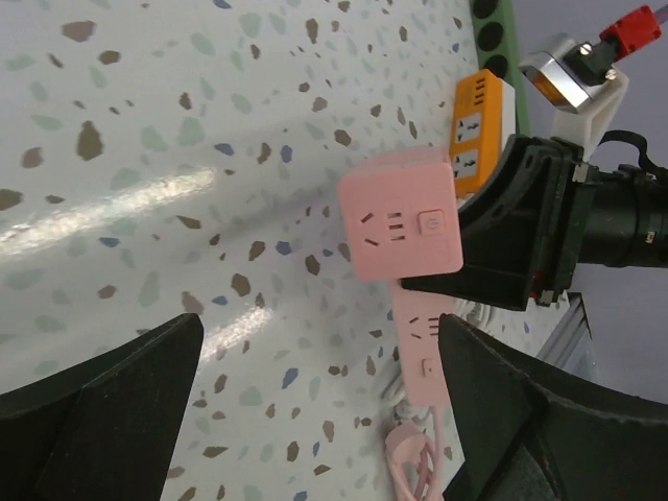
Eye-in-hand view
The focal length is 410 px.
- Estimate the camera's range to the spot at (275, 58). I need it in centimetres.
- Maybe 34.9 cm.
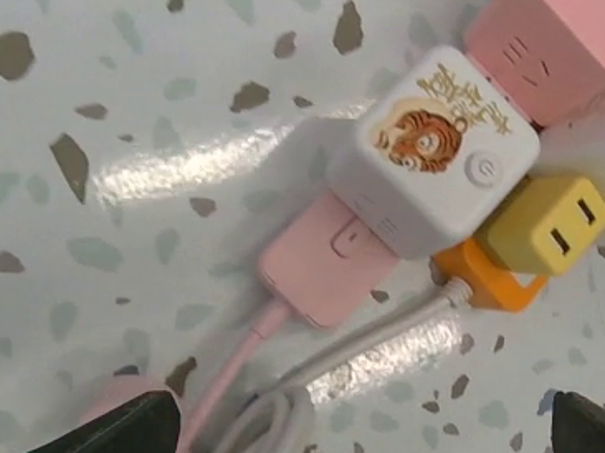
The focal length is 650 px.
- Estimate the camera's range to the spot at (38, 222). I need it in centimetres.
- Maybe 27.1 cm.
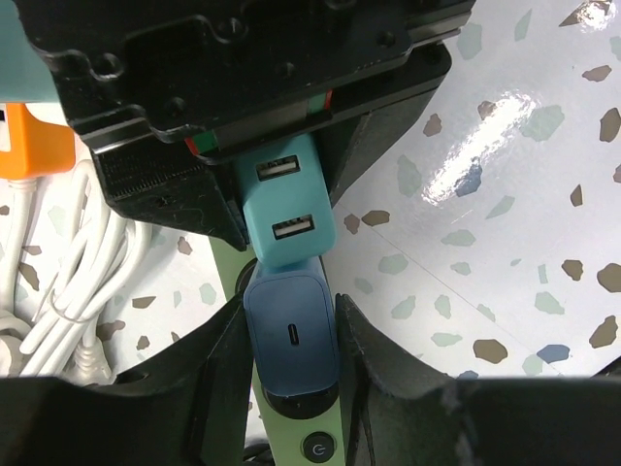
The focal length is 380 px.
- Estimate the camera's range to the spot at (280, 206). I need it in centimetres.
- Maybe 10.8 cm.
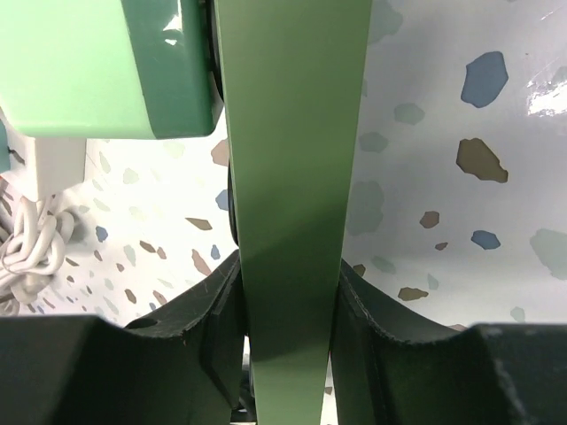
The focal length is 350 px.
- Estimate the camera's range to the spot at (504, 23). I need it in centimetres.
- Maybe 9.5 cm.
